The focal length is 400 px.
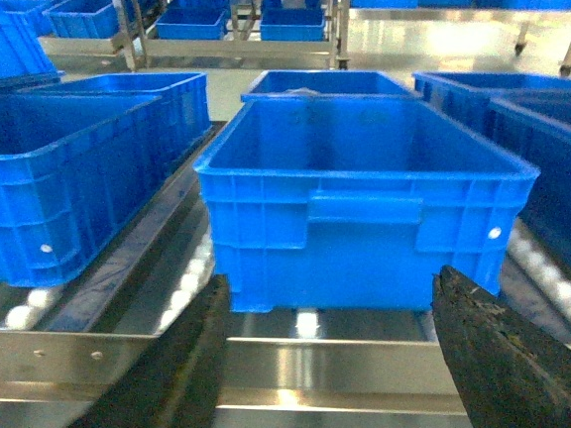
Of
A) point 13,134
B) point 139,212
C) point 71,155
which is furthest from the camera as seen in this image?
point 13,134

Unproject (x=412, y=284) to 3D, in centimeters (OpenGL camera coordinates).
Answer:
(13.0, -7.2, -40.1)

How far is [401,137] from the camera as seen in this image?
0.753 meters

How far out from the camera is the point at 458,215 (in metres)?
0.363

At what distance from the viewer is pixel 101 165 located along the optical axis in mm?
538

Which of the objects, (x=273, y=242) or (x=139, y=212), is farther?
(x=139, y=212)

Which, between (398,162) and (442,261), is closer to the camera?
(442,261)

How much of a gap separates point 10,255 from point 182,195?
0.322 meters

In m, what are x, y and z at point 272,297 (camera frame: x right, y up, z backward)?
(-0.014, -0.090, -0.424)

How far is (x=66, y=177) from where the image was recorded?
460 millimetres

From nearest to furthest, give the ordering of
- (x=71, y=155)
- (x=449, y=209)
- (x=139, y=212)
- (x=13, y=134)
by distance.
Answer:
(x=449, y=209) < (x=71, y=155) < (x=139, y=212) < (x=13, y=134)

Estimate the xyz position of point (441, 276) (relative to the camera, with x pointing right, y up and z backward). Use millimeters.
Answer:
(38, -15, -96)

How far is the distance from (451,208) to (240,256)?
206mm

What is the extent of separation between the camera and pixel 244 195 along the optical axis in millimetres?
365

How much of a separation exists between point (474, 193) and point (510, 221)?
5.1 cm

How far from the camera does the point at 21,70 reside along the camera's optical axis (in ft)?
3.375

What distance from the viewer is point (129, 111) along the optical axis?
62.2cm

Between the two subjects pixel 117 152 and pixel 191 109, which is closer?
pixel 117 152

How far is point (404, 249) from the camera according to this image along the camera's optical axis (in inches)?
14.69

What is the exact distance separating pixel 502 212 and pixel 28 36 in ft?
3.798

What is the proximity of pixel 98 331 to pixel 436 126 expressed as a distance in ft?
1.816

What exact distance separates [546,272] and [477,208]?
0.231 meters

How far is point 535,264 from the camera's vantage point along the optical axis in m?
0.505
